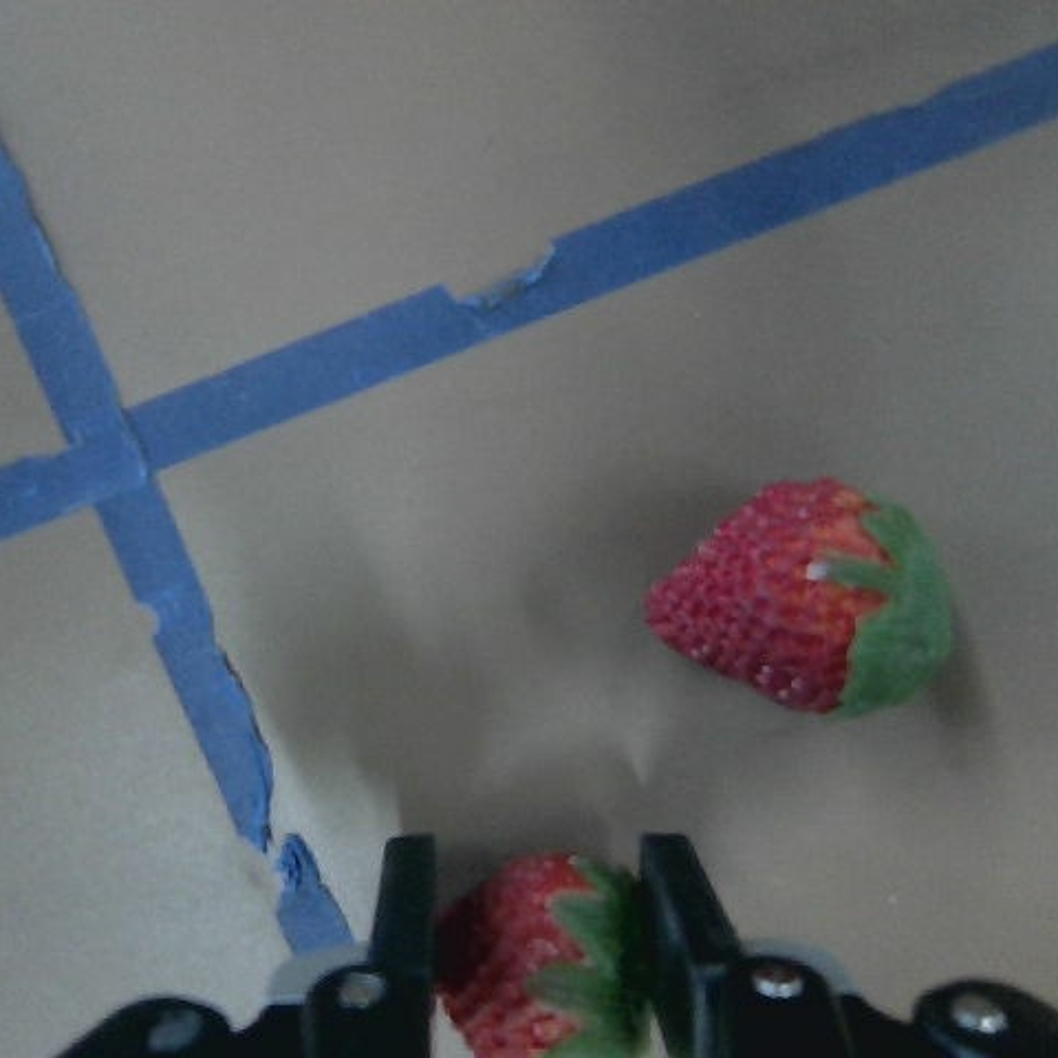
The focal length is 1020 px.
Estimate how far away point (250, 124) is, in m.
0.143
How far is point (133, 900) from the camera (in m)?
0.159
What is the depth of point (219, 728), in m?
0.156
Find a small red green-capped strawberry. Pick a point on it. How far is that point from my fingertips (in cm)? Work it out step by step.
Where the fingertips would meet: at (537, 900), depth ≈ 16.0 cm
Small red green-capped strawberry: at (816, 600), depth ≈ 12.7 cm
Ahead = object depth - fingertip depth = 12.7 - 16.0 = -3.3 cm
Right of the fingertips ≈ 3.2 cm
Down from the fingertips ≈ -4.9 cm
Distance = √(ahead² + right² + down²) = √((-3.3)² + 3.2² + (-4.9)²) = 6.7 cm
